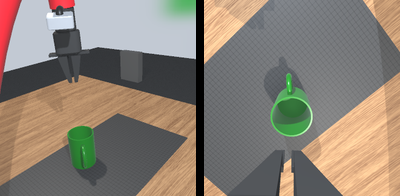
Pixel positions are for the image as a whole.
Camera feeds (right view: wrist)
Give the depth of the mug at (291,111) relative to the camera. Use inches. About 17 inches
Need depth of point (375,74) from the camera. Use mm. About 411 millimeters
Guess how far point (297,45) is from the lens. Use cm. About 39 centimeters
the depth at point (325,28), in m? About 0.38 meters
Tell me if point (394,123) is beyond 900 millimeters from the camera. No
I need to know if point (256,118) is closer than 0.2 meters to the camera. No
